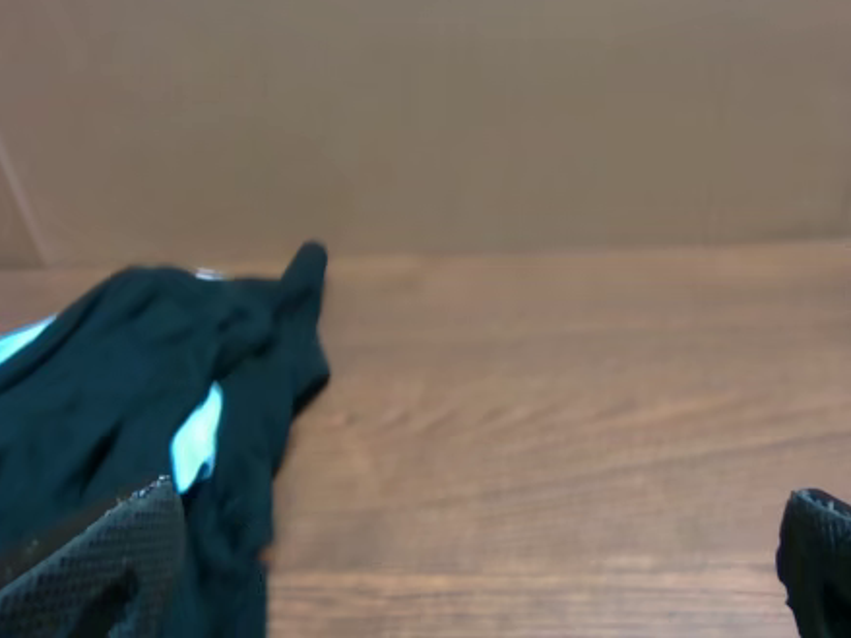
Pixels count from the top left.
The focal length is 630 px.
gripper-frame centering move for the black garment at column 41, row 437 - 9.2 inches left / 5.6 inches down
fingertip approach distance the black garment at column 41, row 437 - 7.4 inches
